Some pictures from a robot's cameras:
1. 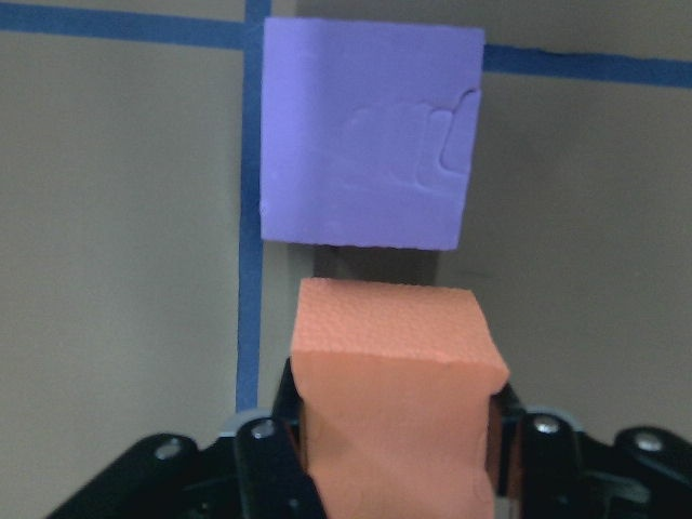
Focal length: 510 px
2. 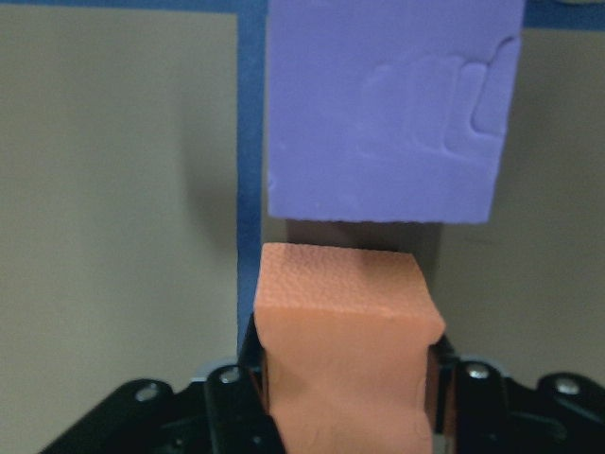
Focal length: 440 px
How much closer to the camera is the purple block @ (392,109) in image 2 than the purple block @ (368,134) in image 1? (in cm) 3.3 cm
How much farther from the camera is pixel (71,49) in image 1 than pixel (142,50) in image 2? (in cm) 2.9 cm
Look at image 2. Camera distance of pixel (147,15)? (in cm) around 16.0 cm
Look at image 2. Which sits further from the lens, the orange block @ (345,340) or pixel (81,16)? pixel (81,16)
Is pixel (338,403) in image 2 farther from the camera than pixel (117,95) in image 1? no
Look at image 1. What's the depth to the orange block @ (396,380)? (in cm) around 13.5 cm
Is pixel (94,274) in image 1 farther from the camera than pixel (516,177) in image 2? yes
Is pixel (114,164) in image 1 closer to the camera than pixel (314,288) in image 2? no
